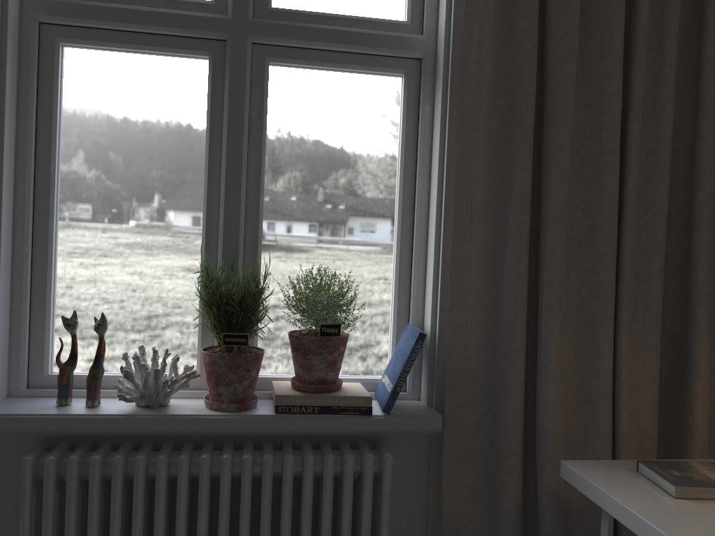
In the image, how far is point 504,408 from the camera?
1505mm

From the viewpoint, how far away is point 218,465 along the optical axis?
1.45 metres

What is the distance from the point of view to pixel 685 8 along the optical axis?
1.62m

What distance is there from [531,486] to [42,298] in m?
1.32

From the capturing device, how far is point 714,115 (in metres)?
1.55

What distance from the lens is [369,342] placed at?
1715mm

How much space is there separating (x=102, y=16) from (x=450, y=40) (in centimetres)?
87

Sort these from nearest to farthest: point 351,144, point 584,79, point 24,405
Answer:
point 24,405 < point 584,79 < point 351,144

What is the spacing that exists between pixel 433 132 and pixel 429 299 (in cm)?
45

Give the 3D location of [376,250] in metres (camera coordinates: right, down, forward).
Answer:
(0.05, -0.04, 1.71)

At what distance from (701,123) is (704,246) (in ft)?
1.02

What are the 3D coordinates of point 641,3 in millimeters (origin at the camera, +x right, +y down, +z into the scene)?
(708, -654, 1544)

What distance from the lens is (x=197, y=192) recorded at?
5.35ft

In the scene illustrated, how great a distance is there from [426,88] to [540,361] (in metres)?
0.77

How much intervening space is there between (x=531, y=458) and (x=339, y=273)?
0.69 meters

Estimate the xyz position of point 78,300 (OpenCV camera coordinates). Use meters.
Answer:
(-0.72, 0.09, 1.59)

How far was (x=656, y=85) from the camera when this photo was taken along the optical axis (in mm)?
1586

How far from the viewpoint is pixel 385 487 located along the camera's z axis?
1473 millimetres

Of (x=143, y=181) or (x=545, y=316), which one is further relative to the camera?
(x=143, y=181)

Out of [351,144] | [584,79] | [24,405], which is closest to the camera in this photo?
[24,405]

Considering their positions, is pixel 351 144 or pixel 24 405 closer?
pixel 24 405

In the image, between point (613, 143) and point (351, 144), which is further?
point (351, 144)

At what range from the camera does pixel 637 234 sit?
1.58 metres
